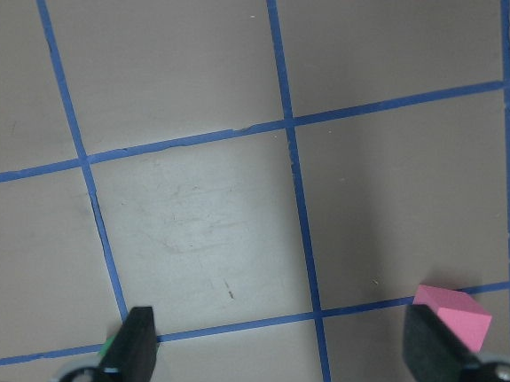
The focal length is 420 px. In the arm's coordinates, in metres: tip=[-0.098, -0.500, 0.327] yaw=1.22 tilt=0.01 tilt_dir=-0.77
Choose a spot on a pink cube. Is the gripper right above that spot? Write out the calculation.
Pink cube: pixel (456, 307)
Spot straight below the gripper: (267, 183)
Offset right in the image ≈ 0.204 m
Offset up in the image ≈ -0.133 m
Image right, in the arm's axes = (cos(yaw), sin(yaw)) = (cos(1.22), sin(1.22)) = (0.344, 0.939)
Image up, in the arm's axes = (-sin(yaw), cos(yaw)) = (-0.939, 0.344)
Move = offset right * image right + offset up * image up = 0.204 * (0.344, 0.939) + (-0.133) * (-0.939, 0.344) = (0.195, 0.146) m
New position = tip + move = (-0.098, -0.500) + (0.195, 0.146) = (0.097, -0.354) m
Length of the move = sqrt(0.195^2 + 0.146^2) = 0.244 m
Lined up (within 0.02 m)? 0.244 >= 0.02, so no
